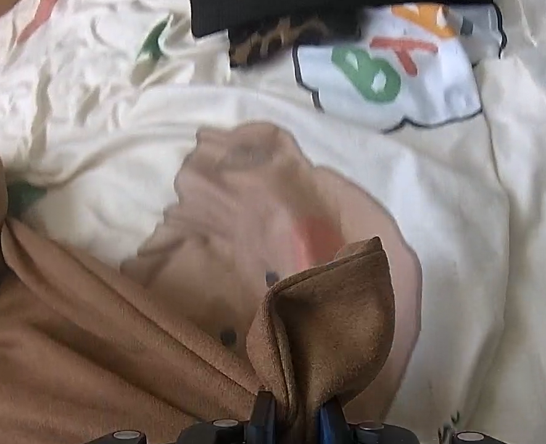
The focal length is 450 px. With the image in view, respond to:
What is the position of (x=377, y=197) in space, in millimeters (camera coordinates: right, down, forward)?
(55, -14, 241)

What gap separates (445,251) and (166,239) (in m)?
0.163

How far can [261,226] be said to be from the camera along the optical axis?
0.261m

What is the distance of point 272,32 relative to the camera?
0.979 ft

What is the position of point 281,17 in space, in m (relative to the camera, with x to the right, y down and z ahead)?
(0.004, -0.142, 0.298)

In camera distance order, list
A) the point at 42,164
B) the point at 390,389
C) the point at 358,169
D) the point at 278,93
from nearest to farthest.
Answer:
the point at 390,389, the point at 358,169, the point at 278,93, the point at 42,164

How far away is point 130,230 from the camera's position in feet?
0.958

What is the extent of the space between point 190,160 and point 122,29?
0.204 metres

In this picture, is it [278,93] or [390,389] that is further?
[278,93]

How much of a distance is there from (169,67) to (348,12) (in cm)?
14.1

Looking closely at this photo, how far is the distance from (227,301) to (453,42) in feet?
0.706

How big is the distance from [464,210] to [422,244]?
0.029 m

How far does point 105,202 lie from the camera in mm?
308

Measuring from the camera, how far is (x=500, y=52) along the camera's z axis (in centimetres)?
27.3

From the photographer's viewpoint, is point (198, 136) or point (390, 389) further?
point (198, 136)

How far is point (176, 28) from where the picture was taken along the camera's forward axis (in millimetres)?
365

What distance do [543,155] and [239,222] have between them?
183 millimetres

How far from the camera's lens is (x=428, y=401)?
0.193m

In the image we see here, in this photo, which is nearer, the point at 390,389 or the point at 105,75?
the point at 390,389

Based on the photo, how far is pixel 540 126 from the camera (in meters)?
0.240

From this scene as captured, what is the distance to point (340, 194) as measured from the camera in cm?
25.2

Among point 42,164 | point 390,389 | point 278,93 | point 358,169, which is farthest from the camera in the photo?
point 42,164

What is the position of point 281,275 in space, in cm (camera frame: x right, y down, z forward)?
(0.4, 2.9, 24.7)
